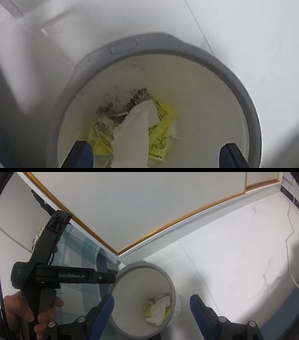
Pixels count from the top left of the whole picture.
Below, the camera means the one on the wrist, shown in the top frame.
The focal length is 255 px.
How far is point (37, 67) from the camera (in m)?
0.417
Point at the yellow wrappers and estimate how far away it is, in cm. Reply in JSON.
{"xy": [165, 135], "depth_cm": 41.7}
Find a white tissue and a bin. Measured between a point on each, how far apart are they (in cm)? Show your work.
White tissue: at (134, 142), depth: about 40.0 cm
Bin: at (252, 130), depth: about 23.9 cm
Gap in the image plane: about 13.7 cm
Depth gap = 40.0 - 23.9 = 16.1 cm
Total distance = sqrt(gap in the image plane^2 + depth gap^2) = sqrt(13.7^2 + 16.1^2) = 21.1 cm
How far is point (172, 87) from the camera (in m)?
0.396
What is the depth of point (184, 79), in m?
0.349
